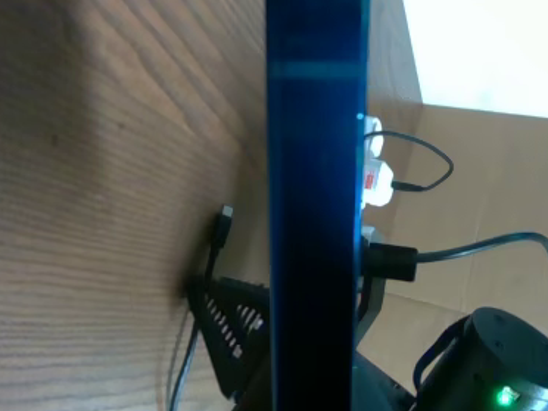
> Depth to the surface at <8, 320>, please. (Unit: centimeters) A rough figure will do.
21 centimeters
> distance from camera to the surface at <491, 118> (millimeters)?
963 millimeters
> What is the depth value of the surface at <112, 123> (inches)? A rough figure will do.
9 inches
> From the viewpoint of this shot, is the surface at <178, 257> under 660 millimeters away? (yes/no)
yes
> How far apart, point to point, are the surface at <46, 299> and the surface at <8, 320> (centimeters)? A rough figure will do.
2 centimeters
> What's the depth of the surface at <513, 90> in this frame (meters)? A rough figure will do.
0.85 meters
